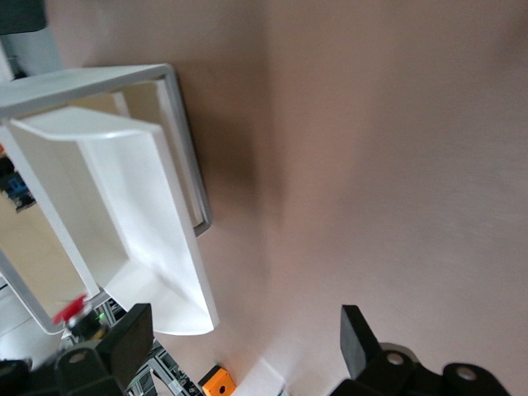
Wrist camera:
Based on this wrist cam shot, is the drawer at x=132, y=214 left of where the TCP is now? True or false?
True

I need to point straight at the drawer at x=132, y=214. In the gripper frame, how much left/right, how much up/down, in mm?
Left: 164 millimeters, then up: 23 millimeters

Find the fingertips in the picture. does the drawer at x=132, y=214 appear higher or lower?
Higher

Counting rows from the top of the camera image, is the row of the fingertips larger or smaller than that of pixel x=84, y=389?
Smaller

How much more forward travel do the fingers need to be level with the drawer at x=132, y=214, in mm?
251 millimeters

